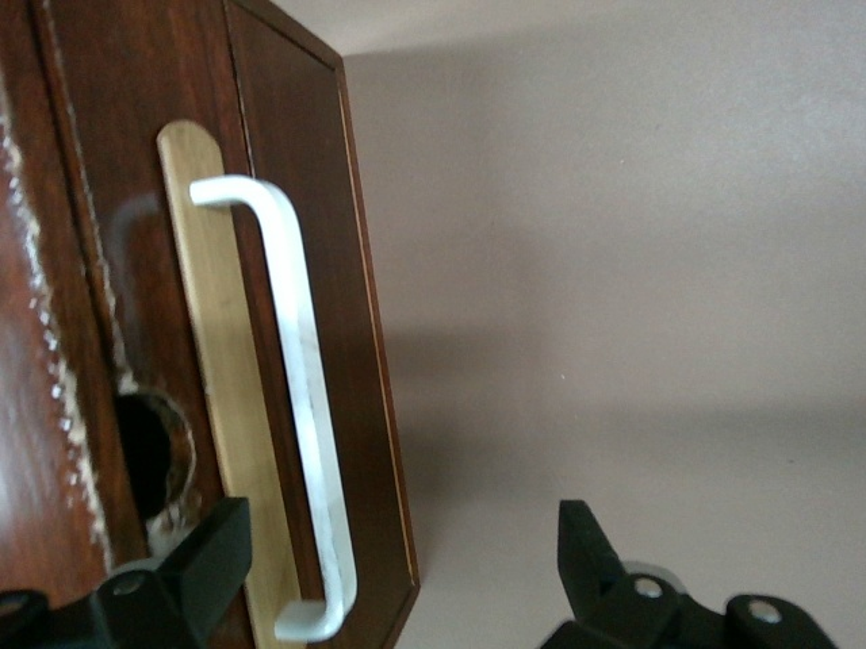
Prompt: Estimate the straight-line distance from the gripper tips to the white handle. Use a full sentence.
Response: Measured from the fingertips, the white handle is 5.5 cm away.

